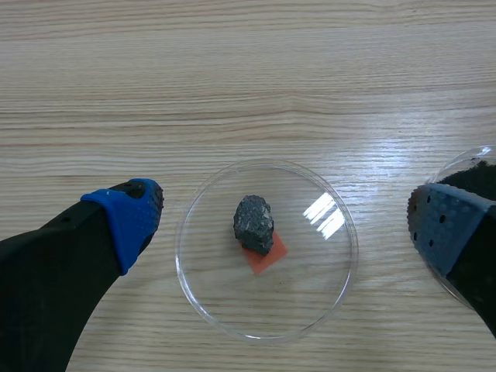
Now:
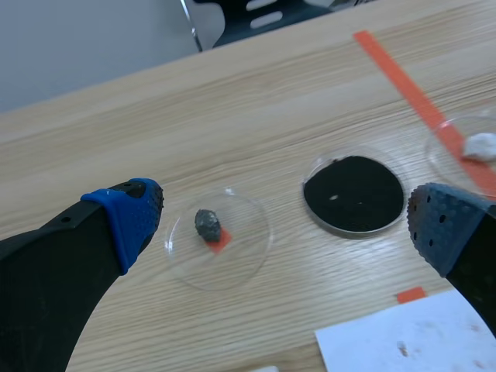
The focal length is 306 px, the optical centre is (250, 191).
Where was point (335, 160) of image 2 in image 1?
[482, 163]
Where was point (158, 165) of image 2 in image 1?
[186, 84]
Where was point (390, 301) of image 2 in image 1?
out of view
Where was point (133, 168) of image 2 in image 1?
[145, 78]
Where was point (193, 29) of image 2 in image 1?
out of view
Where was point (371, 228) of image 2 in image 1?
out of view
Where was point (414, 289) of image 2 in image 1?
out of view
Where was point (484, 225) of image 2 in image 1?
on the gripper
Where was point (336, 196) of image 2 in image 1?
hidden
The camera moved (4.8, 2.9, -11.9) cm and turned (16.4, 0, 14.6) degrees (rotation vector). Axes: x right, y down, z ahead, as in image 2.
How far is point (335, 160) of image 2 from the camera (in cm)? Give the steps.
Same point in image 1: (482, 163)
Lens distortion: small
With the camera's turn undone = (482, 163) rotated by (-16.4, 0, -14.6) degrees = (476, 193)
Disparity in x = 476 − 335 = 141 px
Pixels from centre = 476 − 250 = 226 px
Depth = (focal length × move right − pixels from centre × move ahead) / disparity = (306 × 4.8 − 226 × (-11.9)) / 141 = (1468.8 − (-2689.4)) / 141 = 4158.2 / 141 = 29.5 cm
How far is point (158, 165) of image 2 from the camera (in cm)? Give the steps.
Same point in image 1: (186, 84)
Lens distortion: small
With the camera's turn undone = (186, 84) rotated by (-16.4, 0, -14.6) degrees = (176, 193)
Disparity in y = 193 − 165 = 28 px
Pixels from centre = 193 − 191 = 2 px
Depth = (focal length × move down − pixels from centre × move ahead) / disparity = (306 × 2.9 − 2 × (-11.9)) / 28 = (887.4 − (-23.8)) / 28 = 911.2 / 28 = 32.5 cm
